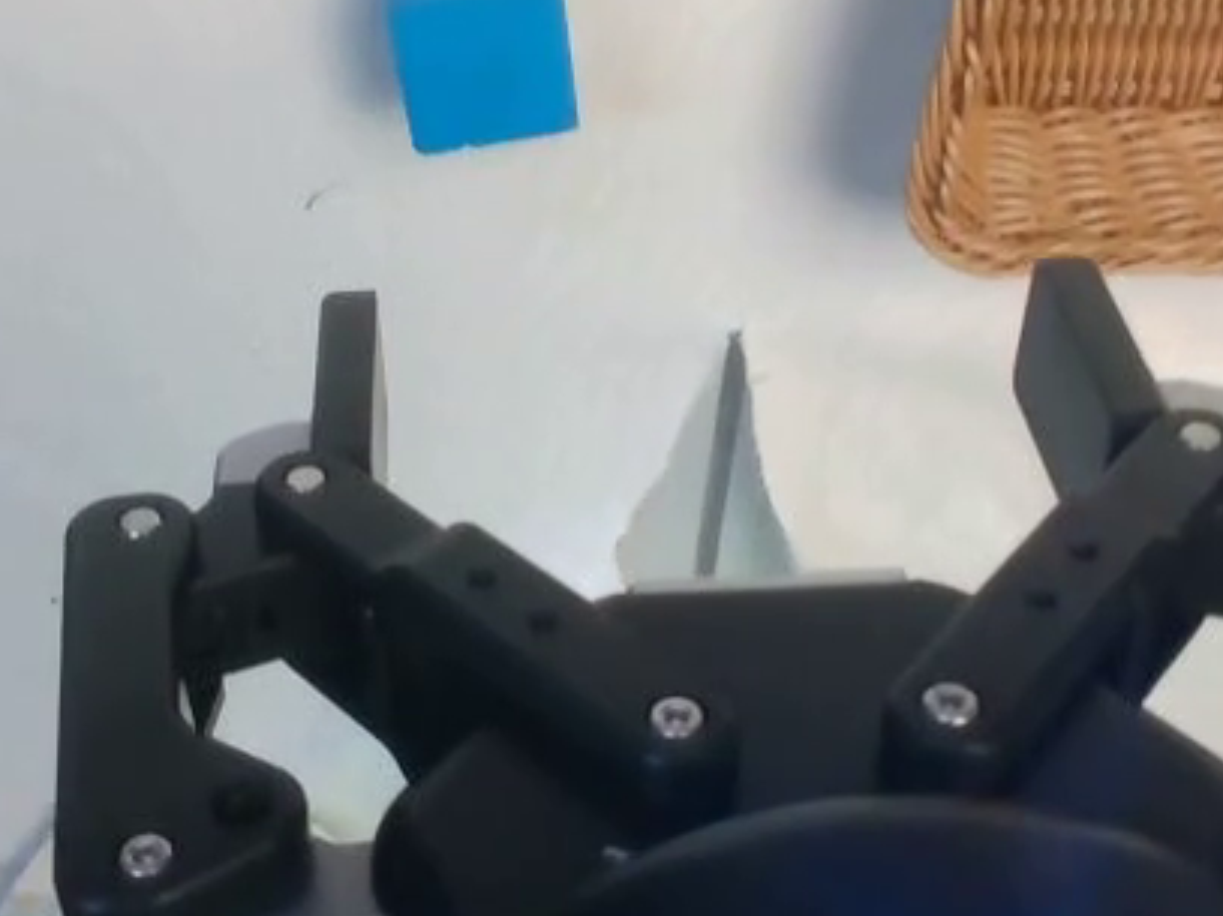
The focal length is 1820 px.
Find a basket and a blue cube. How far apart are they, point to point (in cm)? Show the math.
Basket: at (1197, 37), depth ≈ 56.7 cm
Blue cube: at (482, 25), depth ≈ 51.6 cm
Difference across the image ≈ 22.0 cm
Depth difference = 56.7 - 51.6 = 5.1 cm
Straight-line distance = √(difference across the image² + depth difference²) = √(22.0² + 5.1²) = 22.6 cm
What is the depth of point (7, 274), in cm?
62.6
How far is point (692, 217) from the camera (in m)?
0.62
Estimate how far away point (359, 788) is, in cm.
80.5
